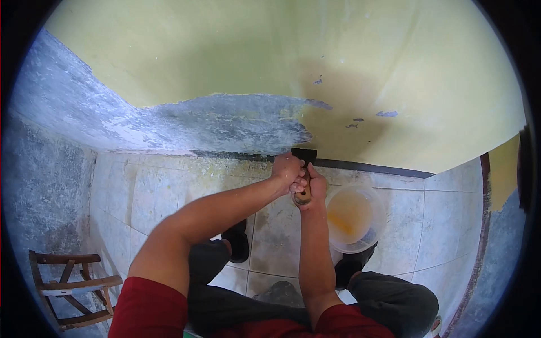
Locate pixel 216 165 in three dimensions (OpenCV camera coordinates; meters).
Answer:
(-0.225, -0.018, 0.744)

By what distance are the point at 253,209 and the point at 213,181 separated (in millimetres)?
449

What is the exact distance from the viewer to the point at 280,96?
0.900ft

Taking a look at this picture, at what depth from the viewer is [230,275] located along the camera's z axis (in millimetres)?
621

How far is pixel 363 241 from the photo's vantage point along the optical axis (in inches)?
17.81

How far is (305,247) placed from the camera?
14.13 inches

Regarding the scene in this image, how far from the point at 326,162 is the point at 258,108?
0.395 meters

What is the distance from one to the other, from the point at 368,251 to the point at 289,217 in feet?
1.123

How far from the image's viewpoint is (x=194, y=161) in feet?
2.523

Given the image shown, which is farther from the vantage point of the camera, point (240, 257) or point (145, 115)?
point (240, 257)

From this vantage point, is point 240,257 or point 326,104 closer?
point 326,104

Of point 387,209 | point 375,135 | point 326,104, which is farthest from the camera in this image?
point 387,209

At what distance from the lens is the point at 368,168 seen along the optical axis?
594mm

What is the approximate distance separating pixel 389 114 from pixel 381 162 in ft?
0.995

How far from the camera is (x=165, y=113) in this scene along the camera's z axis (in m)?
0.360

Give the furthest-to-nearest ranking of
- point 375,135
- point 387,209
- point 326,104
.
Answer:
1. point 387,209
2. point 375,135
3. point 326,104

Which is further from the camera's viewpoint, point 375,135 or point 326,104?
point 375,135

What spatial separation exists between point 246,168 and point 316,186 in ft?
1.307

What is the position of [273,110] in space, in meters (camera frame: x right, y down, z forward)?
(0.013, -0.115, 0.323)

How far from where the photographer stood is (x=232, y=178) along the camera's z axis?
28.39 inches

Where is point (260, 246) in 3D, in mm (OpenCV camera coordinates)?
(-27, 304, 641)

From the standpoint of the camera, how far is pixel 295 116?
33.8 centimetres

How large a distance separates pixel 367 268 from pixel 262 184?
59.7 cm
